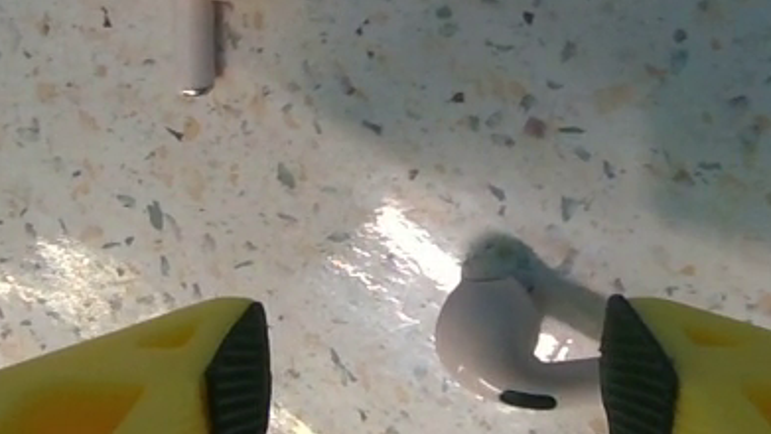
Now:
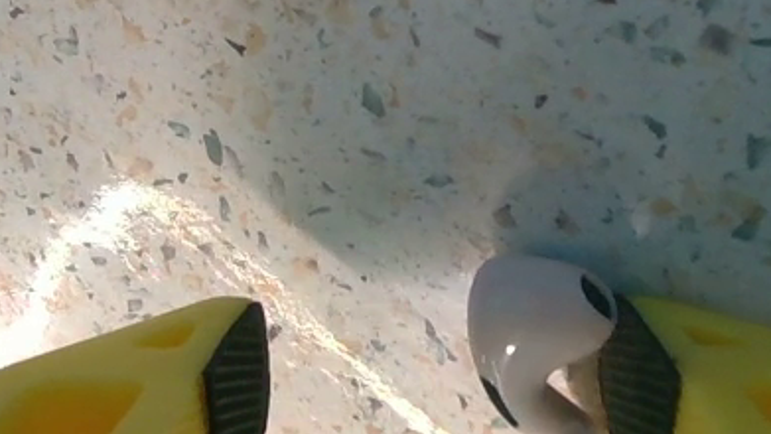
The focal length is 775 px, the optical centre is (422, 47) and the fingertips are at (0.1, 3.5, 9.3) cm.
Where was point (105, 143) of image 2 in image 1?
[61, 213]
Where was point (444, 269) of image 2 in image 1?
[345, 307]
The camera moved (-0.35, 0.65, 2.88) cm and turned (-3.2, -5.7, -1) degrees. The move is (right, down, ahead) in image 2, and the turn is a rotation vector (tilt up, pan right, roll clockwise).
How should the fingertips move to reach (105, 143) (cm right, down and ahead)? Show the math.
In image 1: (61, 213)
Lens distortion: small
Without the rotation = (61, 213) rotated by (3.2, 5.7, 1) degrees = (152, 157)
Shift in x = 152 − 105 = 47 px
Pixels from centre = 152 − 422 = -270 px
Depth = (focal length × move right − pixels from centre × move ahead) / shift = (775 × (-0.35) − (-270) × 2.88) / 47 = (-271.25 − (-777.6)) / 47 = 506.35 / 47 = 10.8 cm
Right of the camera = (x − centre x) × depth / focal length = (105 − 422) × 10.8 / 775 = -4.4 cm
Down from the camera = (y − centre y) × depth / focal length = (143 − 47) × 10.8 / 775 = 1.3 cm
From the fingertips = (right, down, depth) − fingertips = (-4.4, 1.3, 10.8) − (0.1, 3.5, 9.3) = (-4.5, -2.2, 1.5) cm
If I closed now, would that point be between the fingertips? no
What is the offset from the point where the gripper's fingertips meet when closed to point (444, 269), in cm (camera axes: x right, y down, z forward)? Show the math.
In image 1: (345, 307)
Lens distortion: small
Without the rotation = (345, 307) rotated by (3.2, 5.7, 1) degrees = (419, 258)
Shift in x = 419 − 444 = -25 px
Pixels from centre = 419 − 422 = -3 px
Depth = (focal length × move right − pixels from centre × move ahead) / shift = (775 × (-0.35) − (-3) × 2.88) / (-25) = (-271.25 − (-8.64)) / (-25) = -262.61 / (-25) = 10.5 cm
Right of the camera = (x − centre x) × depth / focal length = (444 − 422) × 10.5 / 775 = 0.3 cm
Down from the camera = (y − centre y) × depth / focal length = (269 − 47) × 10.5 / 775 = 3.0 cm
From the fingertips = (right, down, depth) − fingertips = (0.3, 3.0, 10.5) − (0.1, 3.5, 9.3) = (0.2, -0.5, 1.2) cm
If I closed now, would that point be between the fingertips? maybe
